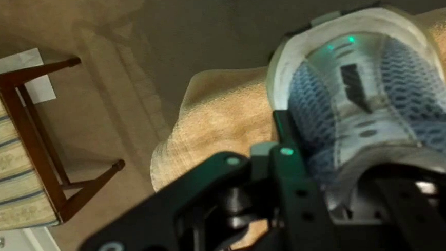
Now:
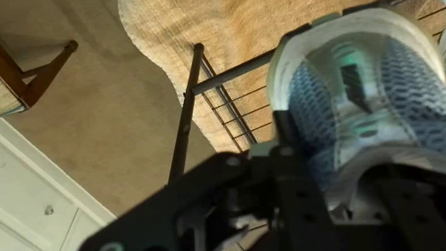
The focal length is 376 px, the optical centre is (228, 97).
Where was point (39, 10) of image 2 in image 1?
[100, 129]
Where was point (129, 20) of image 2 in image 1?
[157, 176]
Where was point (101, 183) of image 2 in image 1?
out of view
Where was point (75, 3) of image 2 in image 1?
[131, 128]
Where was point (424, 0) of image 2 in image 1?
hidden
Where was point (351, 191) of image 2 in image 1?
on the gripper
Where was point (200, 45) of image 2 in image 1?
hidden
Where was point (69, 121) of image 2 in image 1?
hidden
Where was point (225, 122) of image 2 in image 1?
out of view
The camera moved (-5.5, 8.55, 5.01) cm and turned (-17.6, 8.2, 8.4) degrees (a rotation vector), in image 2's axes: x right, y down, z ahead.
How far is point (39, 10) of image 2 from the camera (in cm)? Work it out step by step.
Match in image 1: (100, 129)
Lens distortion: small
Without the rotation = (100, 129) rotated by (17.6, -8.2, -8.4) degrees = (32, 35)
Shift in y = 35 - 10 = 25 px
Pixels from centre = 35 - 97 = -62 px
Depth = (focal length * move down - pixels from centre * move ahead) / shift = (376 * 8.55 - (-62) * 5.01) / 25 = (3214.8 - (-310.62)) / 25 = 3525.42 / 25 = 141.0 cm
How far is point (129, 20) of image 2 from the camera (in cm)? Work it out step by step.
Match in image 1: (157, 176)
Lens distortion: small
Without the rotation = (157, 176) rotated by (17.6, -8.2, -8.4) degrees = (105, 74)
Shift in y = 74 - 20 = 54 px
Pixels from centre = 74 - 97 = -23 px
Depth = (focal length * move down - pixels from centre * move ahead) / shift = (376 * 8.55 - (-23) * 5.01) / 54 = (3214.8 - (-115.23)) / 54 = 3330.03 / 54 = 61.7 cm
